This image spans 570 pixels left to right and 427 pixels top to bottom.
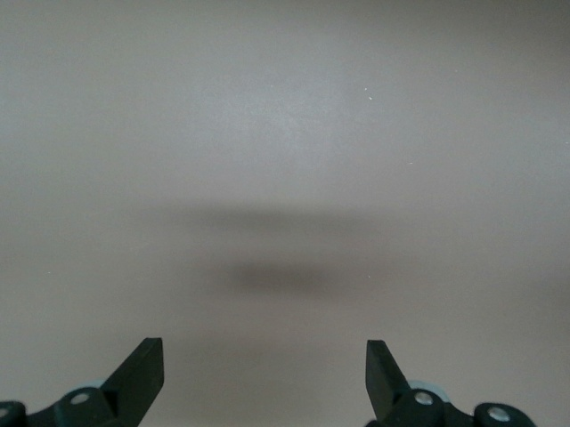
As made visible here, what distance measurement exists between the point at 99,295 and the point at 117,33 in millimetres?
343

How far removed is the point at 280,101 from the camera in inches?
17.21

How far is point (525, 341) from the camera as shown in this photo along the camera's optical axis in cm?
49.0

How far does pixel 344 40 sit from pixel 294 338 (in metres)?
0.401

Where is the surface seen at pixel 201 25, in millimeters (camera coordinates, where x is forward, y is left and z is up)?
(422, 105, 237)

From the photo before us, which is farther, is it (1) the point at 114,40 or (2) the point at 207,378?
(2) the point at 207,378

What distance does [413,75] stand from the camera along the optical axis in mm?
433

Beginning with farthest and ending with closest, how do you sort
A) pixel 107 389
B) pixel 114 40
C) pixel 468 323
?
1. pixel 468 323
2. pixel 114 40
3. pixel 107 389

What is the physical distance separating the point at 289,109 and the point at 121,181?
0.238m

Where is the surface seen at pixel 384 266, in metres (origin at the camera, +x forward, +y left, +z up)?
(0.473, -0.133, -0.066)

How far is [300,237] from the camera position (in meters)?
0.466

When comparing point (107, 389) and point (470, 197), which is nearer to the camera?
point (107, 389)

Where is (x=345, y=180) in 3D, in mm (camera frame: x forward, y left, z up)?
(454, -76, 50)

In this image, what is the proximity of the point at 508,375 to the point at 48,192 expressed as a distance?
69.0 centimetres

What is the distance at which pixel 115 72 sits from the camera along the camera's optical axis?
0.430 meters

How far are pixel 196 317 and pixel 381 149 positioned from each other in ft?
1.114

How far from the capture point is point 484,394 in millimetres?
529

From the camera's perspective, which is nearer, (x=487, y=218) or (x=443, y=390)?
(x=487, y=218)

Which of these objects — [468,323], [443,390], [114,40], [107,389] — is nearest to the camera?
[107,389]

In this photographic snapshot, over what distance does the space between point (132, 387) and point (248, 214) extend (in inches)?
13.92

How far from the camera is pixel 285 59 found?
429 millimetres

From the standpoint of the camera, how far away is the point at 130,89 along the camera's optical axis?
0.433 metres

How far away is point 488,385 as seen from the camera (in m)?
0.501
